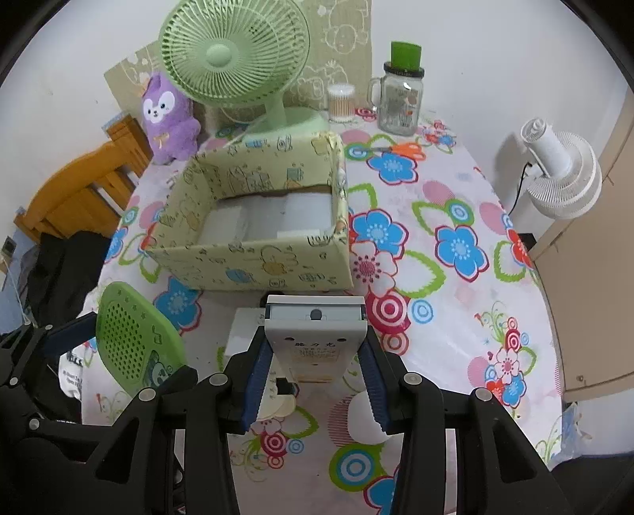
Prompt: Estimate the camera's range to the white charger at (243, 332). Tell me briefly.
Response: Seen from the camera, the white charger at (243, 332) lies at a depth of 22.6 cm.

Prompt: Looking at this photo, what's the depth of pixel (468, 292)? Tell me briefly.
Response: The distance between the lens and pixel (468, 292) is 24.9 cm.

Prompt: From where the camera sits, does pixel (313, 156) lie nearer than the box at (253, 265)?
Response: No.

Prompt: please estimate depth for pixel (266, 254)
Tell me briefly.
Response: The distance between the lens and pixel (266, 254) is 19.4 cm.

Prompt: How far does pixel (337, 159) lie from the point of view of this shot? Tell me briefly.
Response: In this image, the depth of pixel (337, 159) is roughly 23.3 cm.

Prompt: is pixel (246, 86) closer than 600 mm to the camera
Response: Yes.

